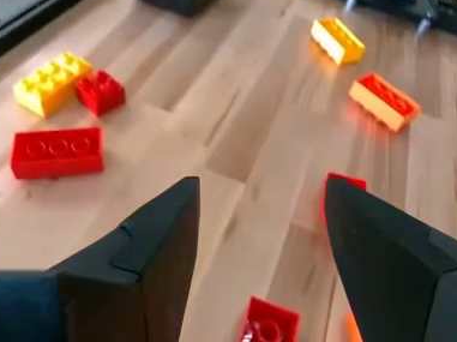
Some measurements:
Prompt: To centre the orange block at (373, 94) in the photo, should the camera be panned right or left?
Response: Right

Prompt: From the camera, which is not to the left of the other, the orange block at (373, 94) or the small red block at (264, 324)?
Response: The orange block

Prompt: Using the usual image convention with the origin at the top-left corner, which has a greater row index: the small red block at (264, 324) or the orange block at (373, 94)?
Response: The small red block

